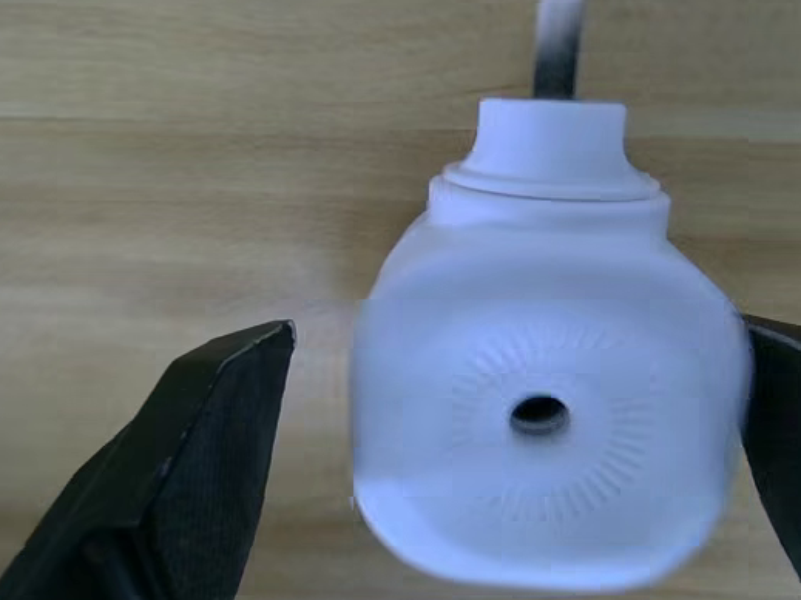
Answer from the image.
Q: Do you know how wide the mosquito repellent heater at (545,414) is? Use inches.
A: 1.9 inches.
